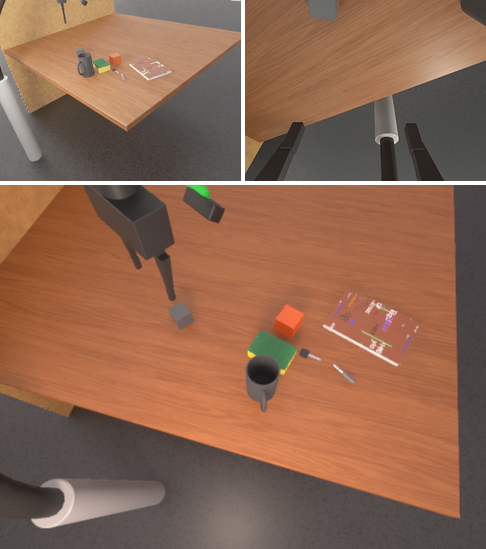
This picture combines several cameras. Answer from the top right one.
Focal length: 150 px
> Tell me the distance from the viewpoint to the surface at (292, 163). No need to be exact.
Around 2.3 m.
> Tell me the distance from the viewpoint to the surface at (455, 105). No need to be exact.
1.4 m from the camera.
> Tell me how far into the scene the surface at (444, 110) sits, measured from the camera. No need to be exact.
Roughly 1.4 m.
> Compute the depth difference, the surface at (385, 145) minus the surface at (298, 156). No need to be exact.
Approximately -1.6 m.
